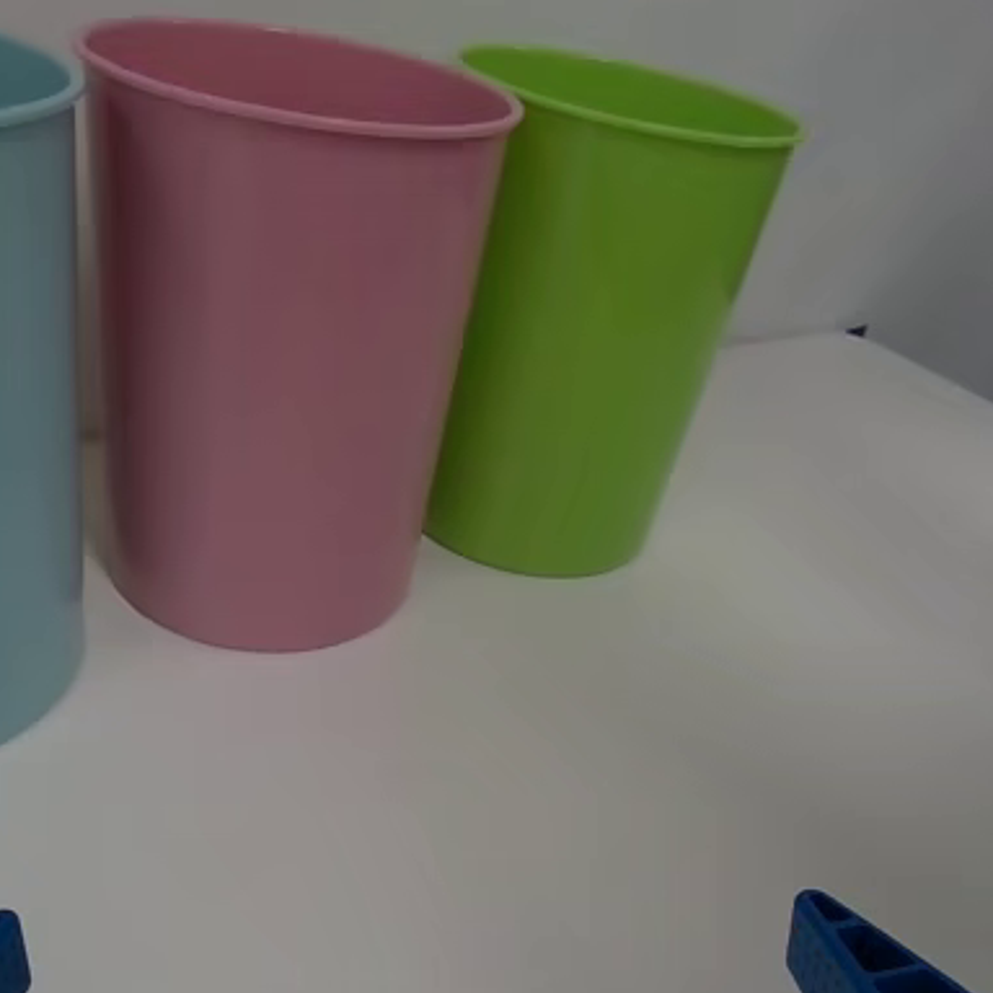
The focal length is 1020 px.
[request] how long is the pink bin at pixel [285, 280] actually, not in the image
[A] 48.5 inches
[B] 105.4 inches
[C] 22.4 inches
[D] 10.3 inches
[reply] [D] 10.3 inches
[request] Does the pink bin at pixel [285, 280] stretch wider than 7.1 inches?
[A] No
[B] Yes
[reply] [A] No
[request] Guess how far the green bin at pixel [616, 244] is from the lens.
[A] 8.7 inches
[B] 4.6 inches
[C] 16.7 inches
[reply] [C] 16.7 inches
